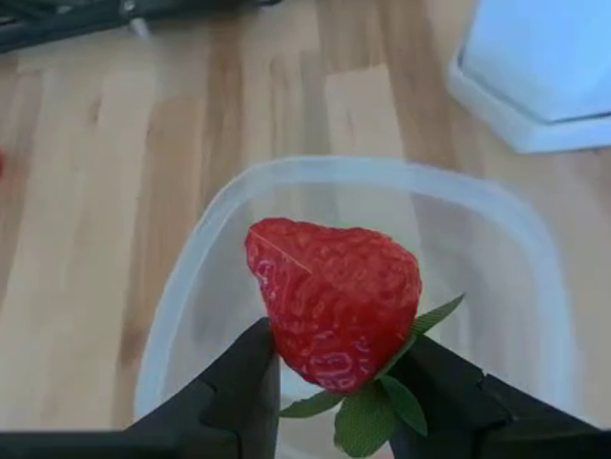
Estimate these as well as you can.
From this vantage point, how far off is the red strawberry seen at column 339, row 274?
~8.7 cm

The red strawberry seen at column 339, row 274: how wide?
~2.9 cm

